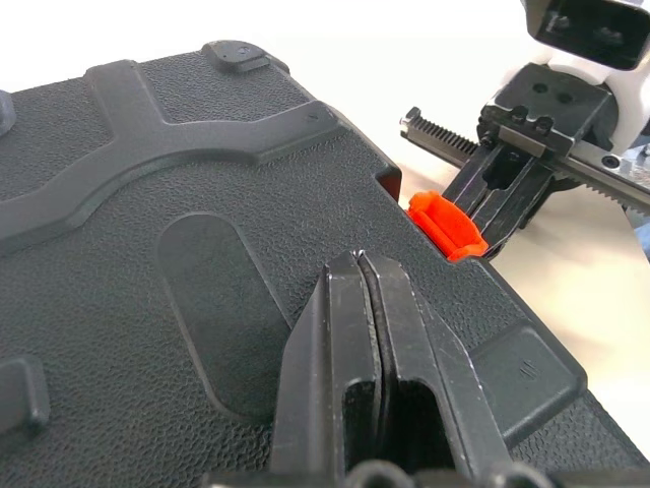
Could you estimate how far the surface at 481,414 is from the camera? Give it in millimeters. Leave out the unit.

56

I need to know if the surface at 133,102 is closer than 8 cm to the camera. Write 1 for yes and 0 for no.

0

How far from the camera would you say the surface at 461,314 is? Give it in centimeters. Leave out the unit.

9.8

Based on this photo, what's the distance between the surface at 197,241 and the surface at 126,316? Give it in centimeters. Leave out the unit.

2.6

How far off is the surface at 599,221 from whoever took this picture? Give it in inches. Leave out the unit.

7.5

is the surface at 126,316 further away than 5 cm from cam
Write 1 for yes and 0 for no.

1

